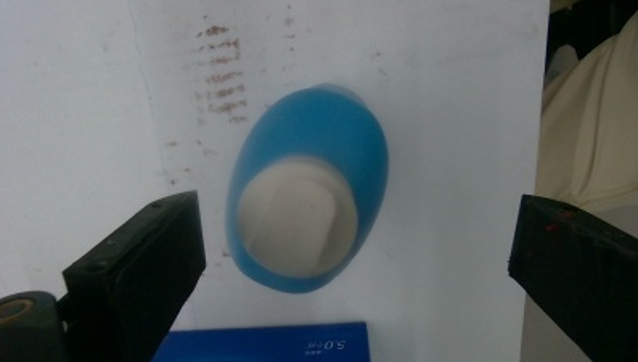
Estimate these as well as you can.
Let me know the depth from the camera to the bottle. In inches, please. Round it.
3
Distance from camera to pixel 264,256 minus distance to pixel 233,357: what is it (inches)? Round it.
-7
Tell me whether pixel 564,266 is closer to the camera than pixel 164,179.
yep
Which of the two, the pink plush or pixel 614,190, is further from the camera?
not in view
